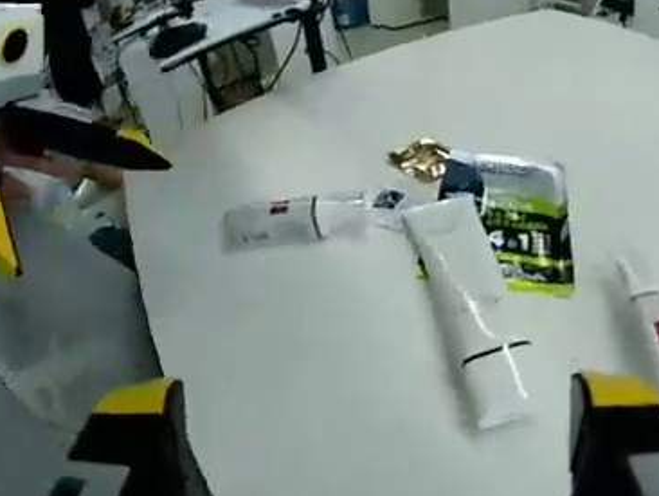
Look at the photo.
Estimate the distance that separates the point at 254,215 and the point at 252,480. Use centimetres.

I'd say 20.6 cm.

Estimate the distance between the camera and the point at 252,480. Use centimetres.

About 18.8 cm.

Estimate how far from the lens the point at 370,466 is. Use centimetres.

18.3 cm.

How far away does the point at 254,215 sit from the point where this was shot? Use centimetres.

I'd estimate 31.5 cm.

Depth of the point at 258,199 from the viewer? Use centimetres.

Around 38.0 cm.

